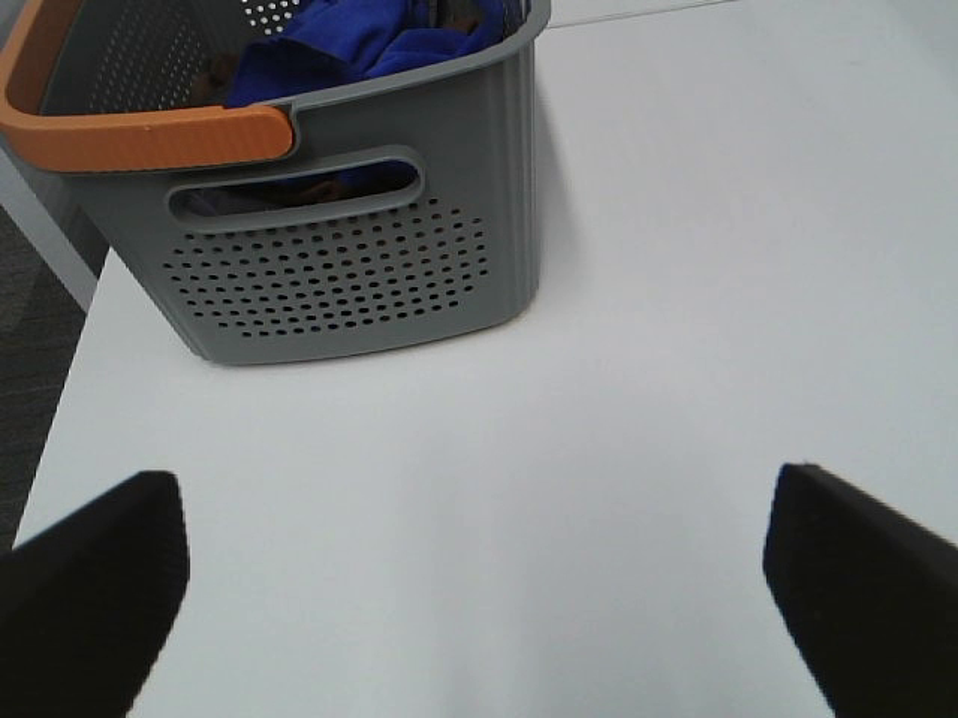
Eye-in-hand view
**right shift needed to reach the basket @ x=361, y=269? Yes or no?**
No.

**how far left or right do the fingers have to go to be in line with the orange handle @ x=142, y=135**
0.136 metres left.

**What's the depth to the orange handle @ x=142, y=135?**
0.311 metres.

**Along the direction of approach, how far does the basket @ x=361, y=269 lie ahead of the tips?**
0.282 metres.

